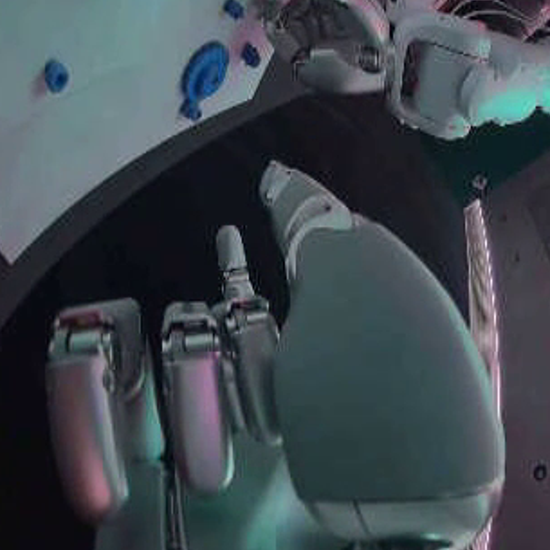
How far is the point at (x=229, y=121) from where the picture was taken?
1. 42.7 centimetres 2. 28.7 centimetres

1

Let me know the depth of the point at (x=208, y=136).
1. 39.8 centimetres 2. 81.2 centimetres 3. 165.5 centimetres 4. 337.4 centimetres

1

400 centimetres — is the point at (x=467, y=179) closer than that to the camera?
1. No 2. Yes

2

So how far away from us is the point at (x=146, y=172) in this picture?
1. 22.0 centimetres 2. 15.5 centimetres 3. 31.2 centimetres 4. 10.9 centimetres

3

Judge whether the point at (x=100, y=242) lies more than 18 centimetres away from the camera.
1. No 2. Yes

2

